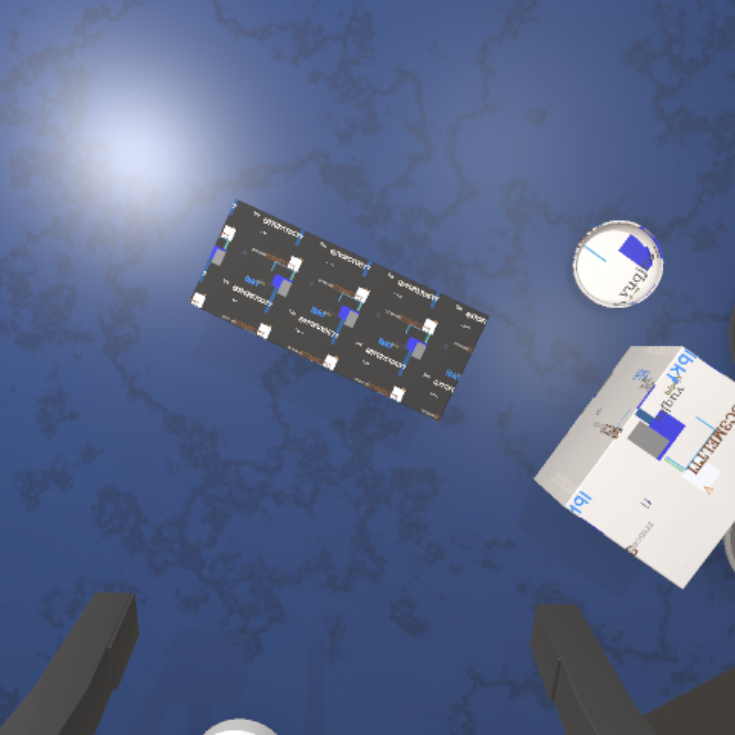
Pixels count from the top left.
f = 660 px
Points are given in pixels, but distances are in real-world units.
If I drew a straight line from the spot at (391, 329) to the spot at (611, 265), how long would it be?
213 mm
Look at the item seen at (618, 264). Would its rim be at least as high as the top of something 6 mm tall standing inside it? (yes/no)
Yes
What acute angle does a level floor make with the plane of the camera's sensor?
2°
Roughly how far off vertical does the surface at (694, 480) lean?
90°
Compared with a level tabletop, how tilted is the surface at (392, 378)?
0°
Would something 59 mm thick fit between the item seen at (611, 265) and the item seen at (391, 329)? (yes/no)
Yes
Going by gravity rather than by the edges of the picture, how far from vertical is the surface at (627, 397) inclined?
0°
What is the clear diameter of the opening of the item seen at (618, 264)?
66 mm
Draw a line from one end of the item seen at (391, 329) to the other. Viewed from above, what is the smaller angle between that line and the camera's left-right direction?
25°
